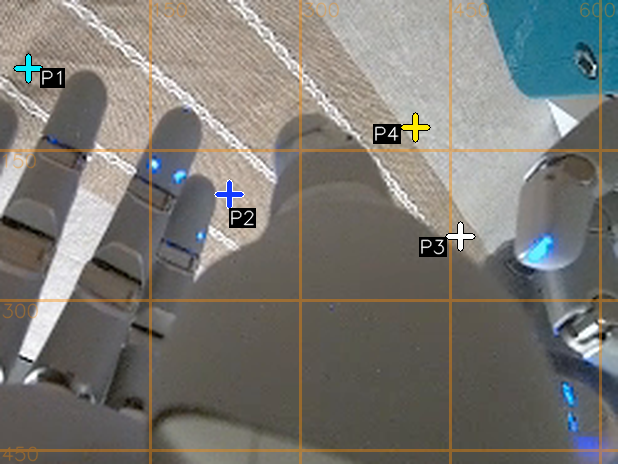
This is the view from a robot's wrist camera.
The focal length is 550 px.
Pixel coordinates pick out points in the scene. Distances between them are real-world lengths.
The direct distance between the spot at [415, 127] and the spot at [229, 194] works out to 0.27 meters.
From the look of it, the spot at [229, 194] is 0.76 meters from the camera.
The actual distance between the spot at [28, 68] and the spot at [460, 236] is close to 0.77 meters.
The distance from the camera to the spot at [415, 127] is 0.85 meters.
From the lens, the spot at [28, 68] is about 0.53 meters away.
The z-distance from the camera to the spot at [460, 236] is 1.07 meters.
